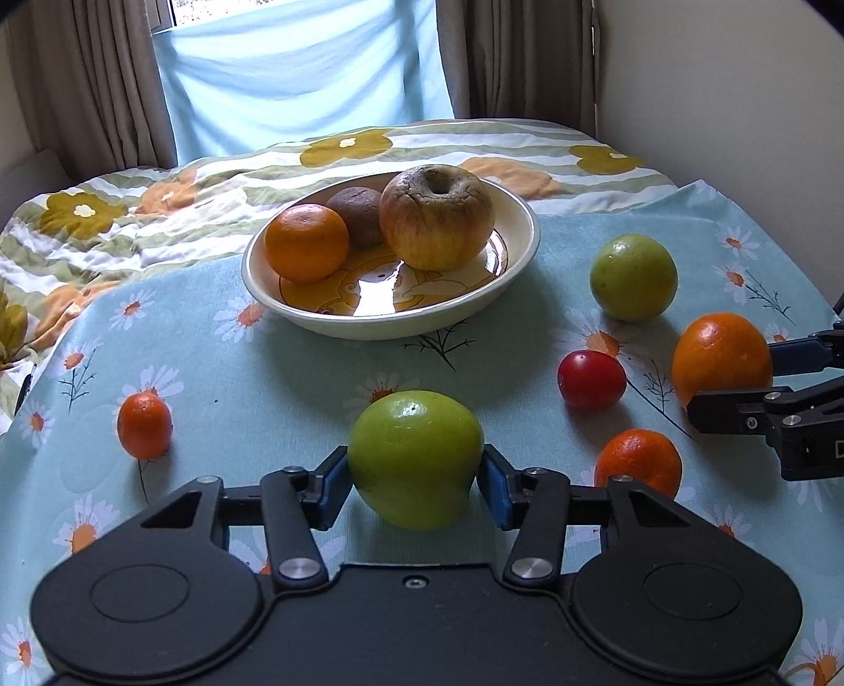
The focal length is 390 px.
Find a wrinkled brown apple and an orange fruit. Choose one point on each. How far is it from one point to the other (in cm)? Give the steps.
Wrinkled brown apple: pixel (435, 212), depth ≈ 20.9 cm
Orange fruit: pixel (306, 241), depth ≈ 23.2 cm
Difference across the image ≈ 8.0 cm
Depth difference = 23.2 - 20.9 = 2.3 cm
Total distance = sqrt(difference across the image^2 + depth difference^2) = sqrt(8.0^2 + 2.3^2) = 8.3 cm
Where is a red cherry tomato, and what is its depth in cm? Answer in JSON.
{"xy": [590, 377], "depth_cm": 17.2}
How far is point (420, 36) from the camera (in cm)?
109.1
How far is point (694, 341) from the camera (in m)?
0.16
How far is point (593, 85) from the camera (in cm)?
104.5
